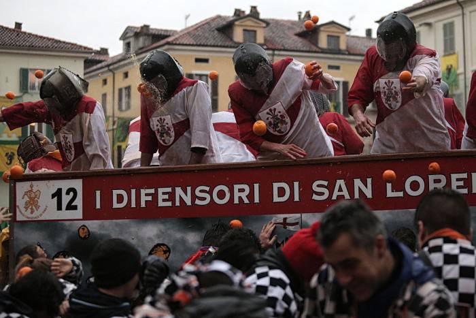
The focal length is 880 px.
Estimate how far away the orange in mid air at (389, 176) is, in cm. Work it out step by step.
Edges: (382, 175), (396, 175)
True size ≈ 11.7 cm
Size in pixels = 396 - 382 = 14 px
Depth = focal length * true size / size in pixels = 880 * 11.7 / 14 = 735.4 cm
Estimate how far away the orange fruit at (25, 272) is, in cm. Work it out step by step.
Edges: (16, 277), (31, 267)
True size ≈ 10.7 cm
Size in pixels = sqrt((31 - 16)^2 + (277 - 267)^2) = 18 px
Depth = focal length * true size / size in pixels = 880 * 10.7 / 18 = 523.1 cm
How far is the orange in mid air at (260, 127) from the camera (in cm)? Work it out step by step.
Edges: (259, 120), (259, 135)
True size ≈ 13.7 cm
Size in pixels = 135 - 120 = 15 px
Depth = focal length * true size / size in pixels = 880 * 13.7 / 15 = 803.7 cm
